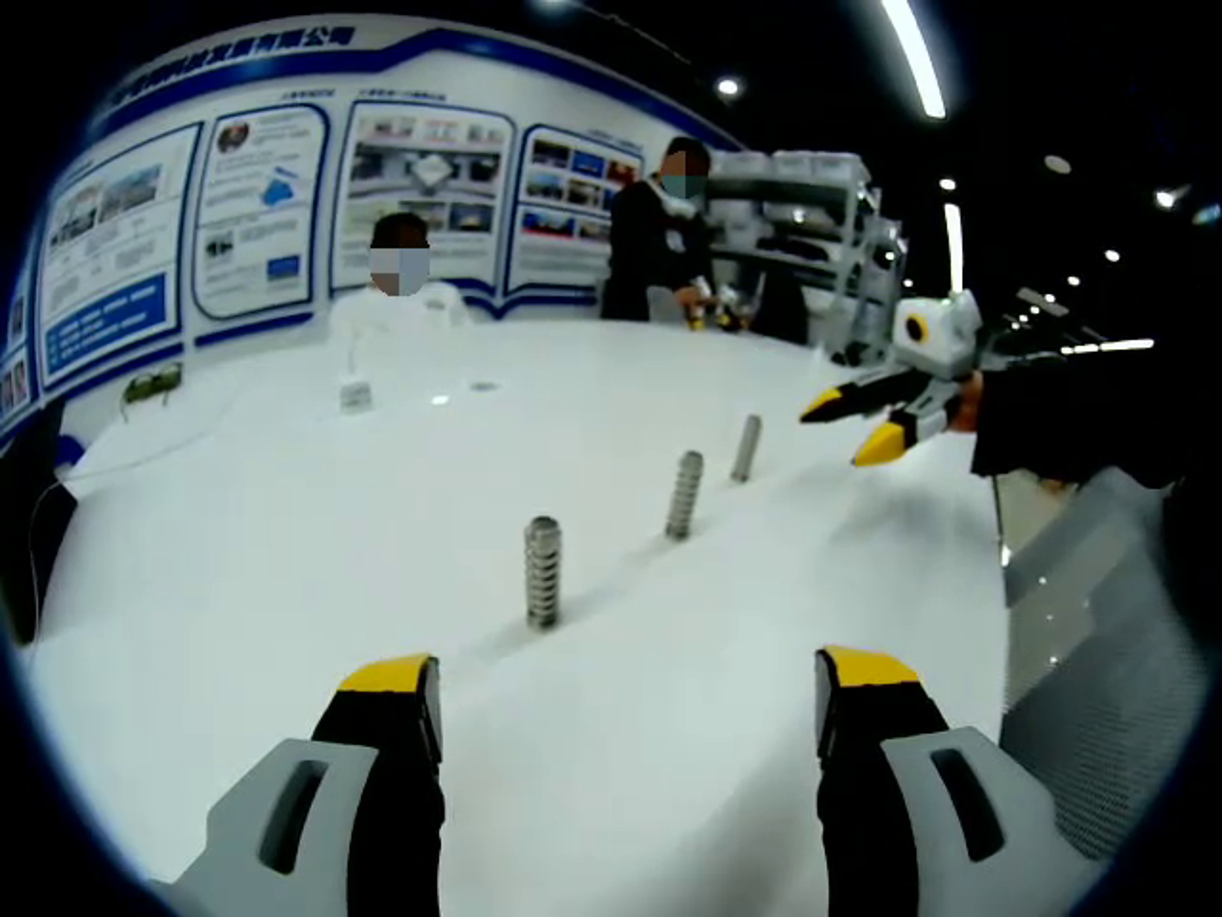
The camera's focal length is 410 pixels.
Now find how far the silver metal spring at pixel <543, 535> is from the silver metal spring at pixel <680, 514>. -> about 116 mm
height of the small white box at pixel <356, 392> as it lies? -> about 39 mm
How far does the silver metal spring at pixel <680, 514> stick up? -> about 56 mm
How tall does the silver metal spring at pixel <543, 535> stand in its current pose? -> about 58 mm
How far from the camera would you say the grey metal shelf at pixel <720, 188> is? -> about 2451 mm
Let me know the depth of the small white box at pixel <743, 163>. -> about 2086 mm
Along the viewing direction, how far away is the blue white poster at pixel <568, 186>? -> about 2003 mm
